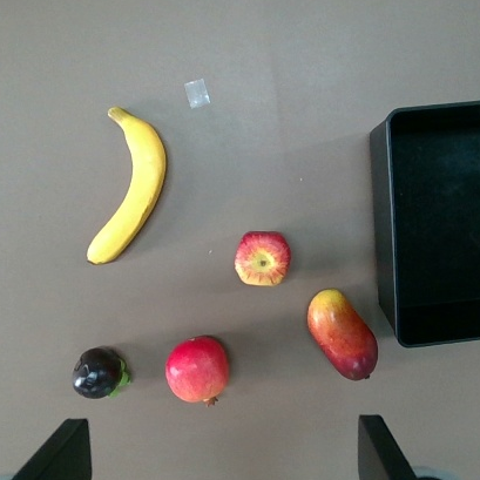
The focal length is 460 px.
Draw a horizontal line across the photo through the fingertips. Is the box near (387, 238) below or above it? Above.
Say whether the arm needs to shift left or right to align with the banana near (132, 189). Left.
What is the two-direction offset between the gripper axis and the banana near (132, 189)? Left 134 millimeters; up 106 millimeters.
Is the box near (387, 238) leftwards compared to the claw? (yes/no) No.
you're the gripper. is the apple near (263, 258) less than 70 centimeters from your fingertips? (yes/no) Yes.
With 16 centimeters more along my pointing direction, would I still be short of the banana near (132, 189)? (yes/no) Yes.
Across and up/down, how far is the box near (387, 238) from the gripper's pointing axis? Right 151 millimeters; up 51 millimeters.
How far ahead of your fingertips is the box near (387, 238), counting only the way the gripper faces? Approx. 329 millimeters.
